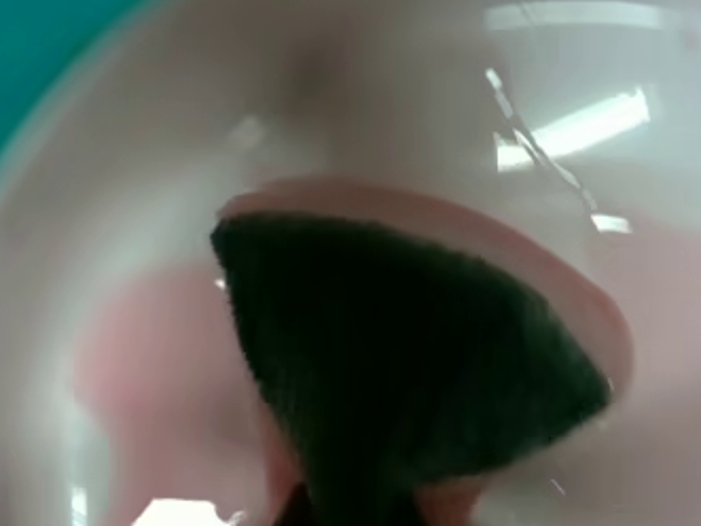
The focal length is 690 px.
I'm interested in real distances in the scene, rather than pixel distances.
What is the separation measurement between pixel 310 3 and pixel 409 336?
0.151ft

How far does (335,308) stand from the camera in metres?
0.094

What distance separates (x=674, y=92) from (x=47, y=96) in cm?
8.7

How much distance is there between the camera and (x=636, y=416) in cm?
9.8

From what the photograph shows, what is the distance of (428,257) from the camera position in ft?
0.310

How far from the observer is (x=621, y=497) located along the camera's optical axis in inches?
3.96

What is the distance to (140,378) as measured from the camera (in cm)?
10.0

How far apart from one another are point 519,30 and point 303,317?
0.155 ft

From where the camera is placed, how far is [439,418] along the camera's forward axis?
9.2 centimetres

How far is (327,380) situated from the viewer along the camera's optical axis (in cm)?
9.1

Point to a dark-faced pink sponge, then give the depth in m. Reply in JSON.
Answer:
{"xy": [399, 351], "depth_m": 0.093}

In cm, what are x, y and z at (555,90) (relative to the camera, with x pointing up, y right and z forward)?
(2.3, 2.7, 9.1)

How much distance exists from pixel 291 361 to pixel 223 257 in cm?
1.7

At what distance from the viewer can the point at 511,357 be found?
0.313 ft

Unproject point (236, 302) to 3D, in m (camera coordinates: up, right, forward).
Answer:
(-0.006, -0.016, 0.096)
